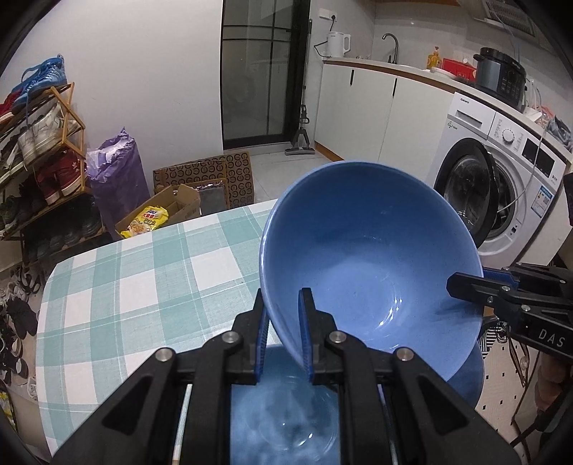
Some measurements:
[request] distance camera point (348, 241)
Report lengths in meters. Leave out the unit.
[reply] 0.195
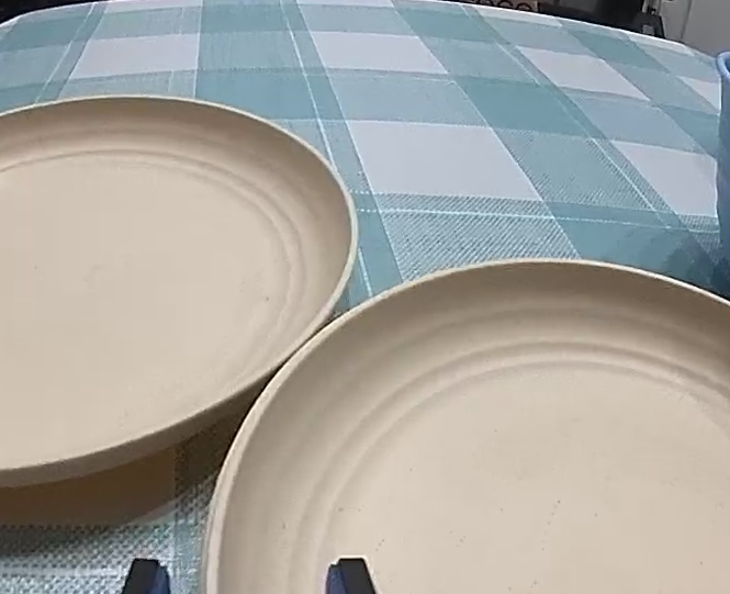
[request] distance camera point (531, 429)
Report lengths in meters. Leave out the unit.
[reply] 0.169
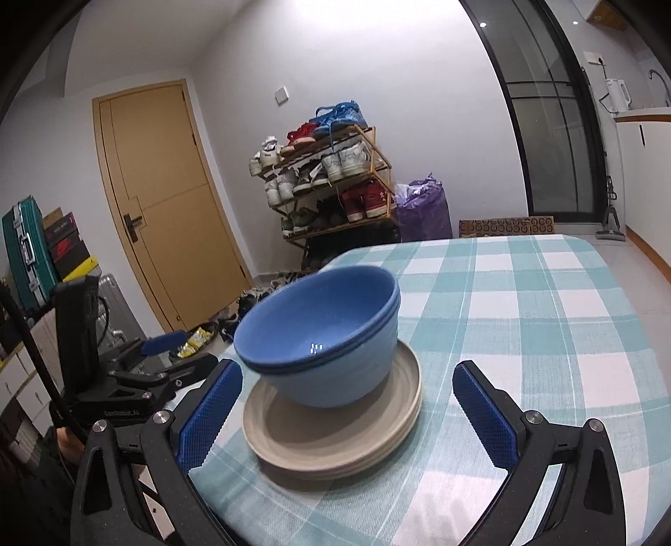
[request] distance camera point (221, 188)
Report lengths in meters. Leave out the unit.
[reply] 1.906
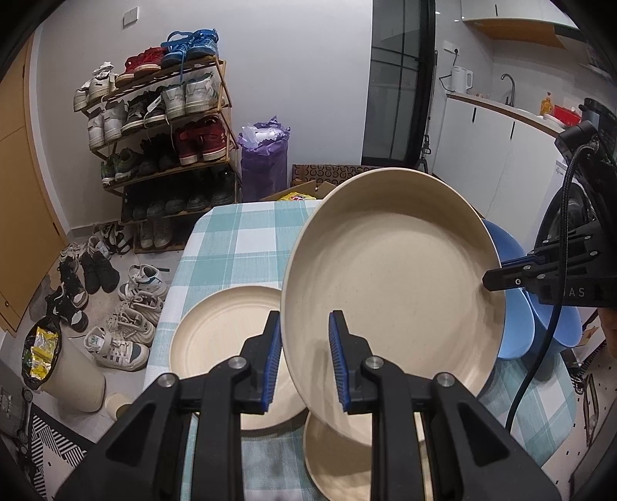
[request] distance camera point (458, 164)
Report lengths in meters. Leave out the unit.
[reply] 1.490
